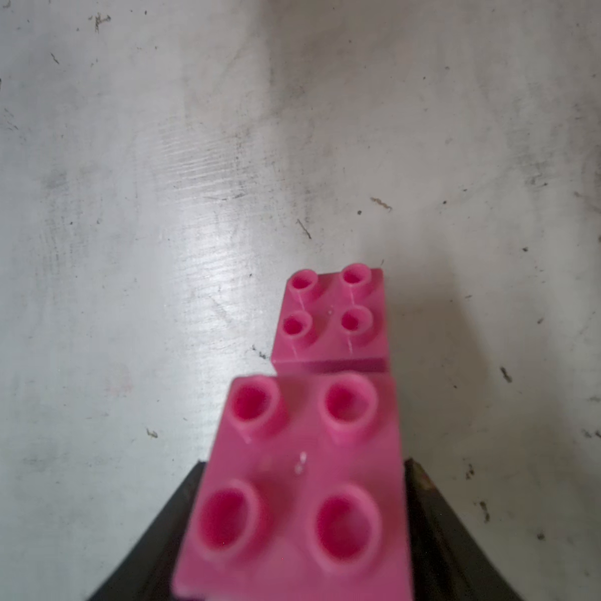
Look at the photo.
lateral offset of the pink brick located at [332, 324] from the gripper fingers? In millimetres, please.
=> 5 mm to the right
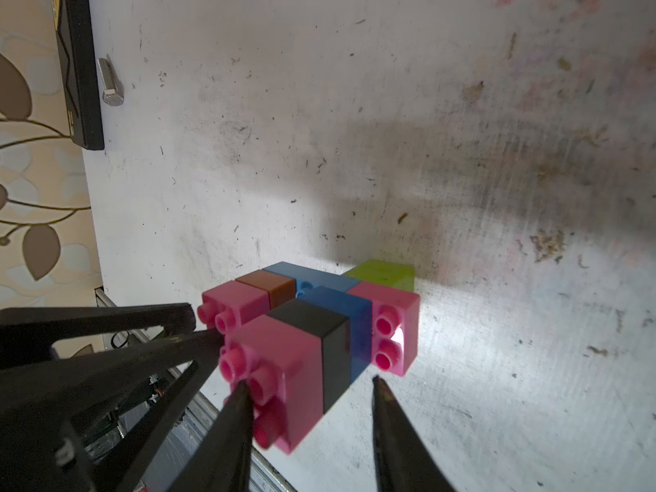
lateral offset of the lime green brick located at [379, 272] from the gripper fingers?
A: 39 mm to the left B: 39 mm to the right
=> B: 39 mm to the right
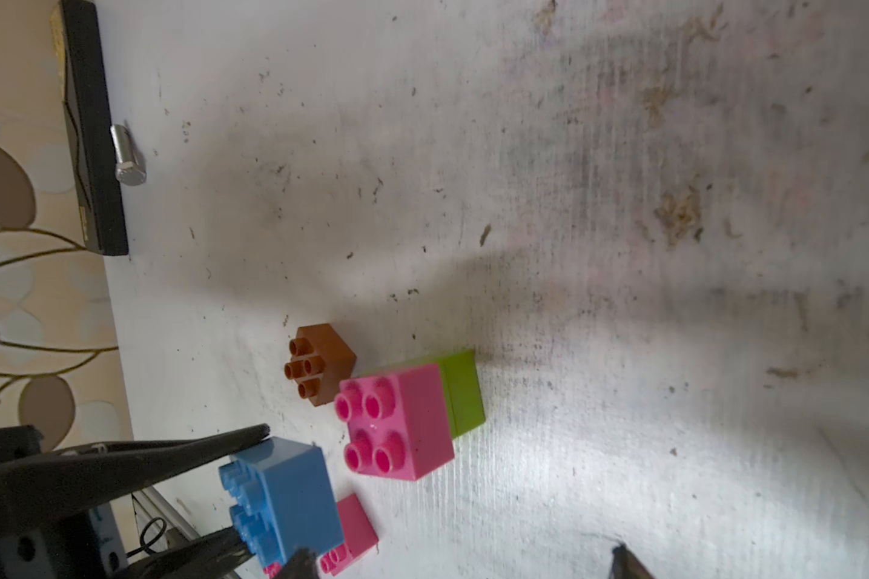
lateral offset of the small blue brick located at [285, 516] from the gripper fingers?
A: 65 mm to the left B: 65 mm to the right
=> A: 65 mm to the left
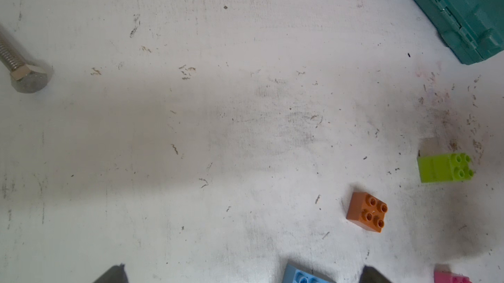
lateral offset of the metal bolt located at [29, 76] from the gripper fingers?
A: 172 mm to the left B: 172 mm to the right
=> A: 172 mm to the left
